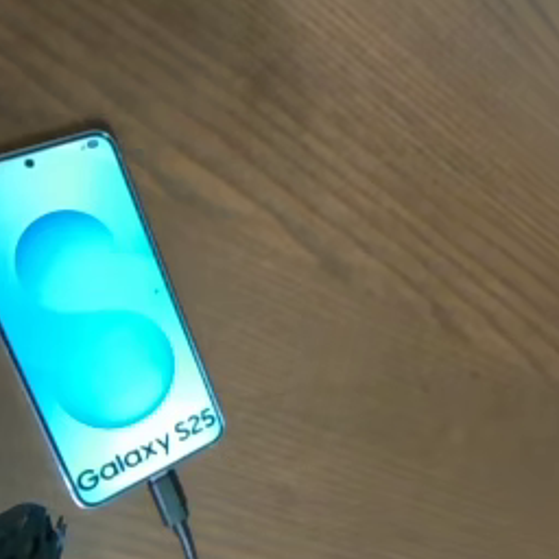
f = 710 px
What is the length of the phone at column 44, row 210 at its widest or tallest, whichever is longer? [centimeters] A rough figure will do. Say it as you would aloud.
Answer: Fourteen centimetres
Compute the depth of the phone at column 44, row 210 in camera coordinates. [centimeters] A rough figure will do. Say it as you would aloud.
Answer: Twenty-eight centimetres
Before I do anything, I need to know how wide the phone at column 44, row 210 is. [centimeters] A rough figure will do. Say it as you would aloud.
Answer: Seven centimetres
